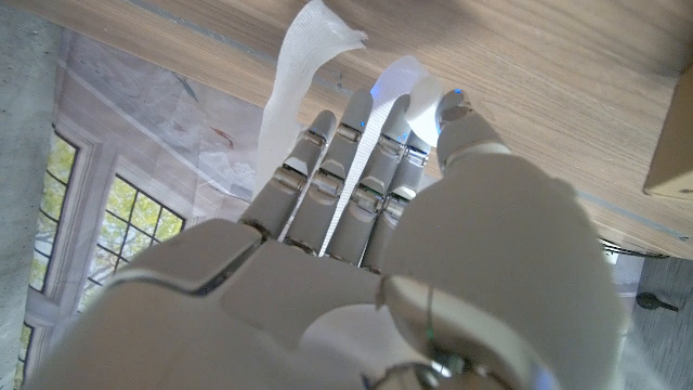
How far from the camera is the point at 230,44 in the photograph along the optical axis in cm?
30.2

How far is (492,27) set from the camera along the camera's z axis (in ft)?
0.497

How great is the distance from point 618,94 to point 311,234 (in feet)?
0.749

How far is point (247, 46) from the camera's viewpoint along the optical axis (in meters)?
0.289

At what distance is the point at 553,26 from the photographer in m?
0.137

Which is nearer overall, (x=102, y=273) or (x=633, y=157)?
(x=633, y=157)

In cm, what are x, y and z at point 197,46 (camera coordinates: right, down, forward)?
(-21.6, -20.5, 34.0)

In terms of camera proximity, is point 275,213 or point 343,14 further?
point 343,14

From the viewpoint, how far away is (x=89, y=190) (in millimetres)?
513

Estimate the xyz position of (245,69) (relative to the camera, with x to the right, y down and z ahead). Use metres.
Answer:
(-0.158, -0.185, 0.361)

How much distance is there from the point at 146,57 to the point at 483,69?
618 millimetres

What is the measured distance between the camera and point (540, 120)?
228 millimetres

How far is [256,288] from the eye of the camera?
2.30 inches

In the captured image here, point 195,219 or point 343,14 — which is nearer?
point 343,14

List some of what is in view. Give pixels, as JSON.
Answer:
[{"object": "bandage", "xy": [357, 163]}]

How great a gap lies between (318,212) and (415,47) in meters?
0.160

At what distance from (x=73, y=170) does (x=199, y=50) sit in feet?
1.387

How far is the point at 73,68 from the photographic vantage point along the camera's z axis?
494 mm
